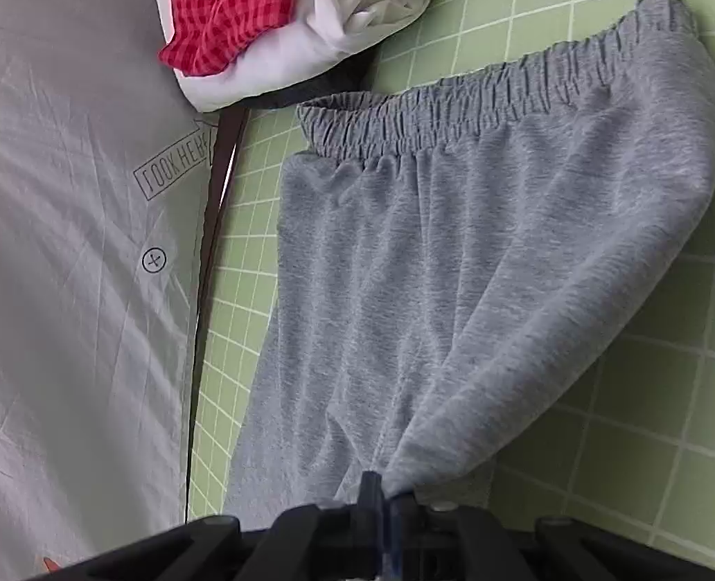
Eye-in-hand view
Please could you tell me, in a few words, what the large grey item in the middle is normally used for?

Wearing on the lower body

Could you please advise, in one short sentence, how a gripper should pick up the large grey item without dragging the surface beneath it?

Pinch a raised fold of the fabric gently and lift it straight up.

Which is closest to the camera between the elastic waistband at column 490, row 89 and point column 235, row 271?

the elastic waistband at column 490, row 89

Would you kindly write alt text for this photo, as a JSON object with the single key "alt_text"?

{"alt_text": "A grey garment with a gathered waistband lies on a green surface with a white grid, held by a black gripper, with red checked and white fabric nearby."}

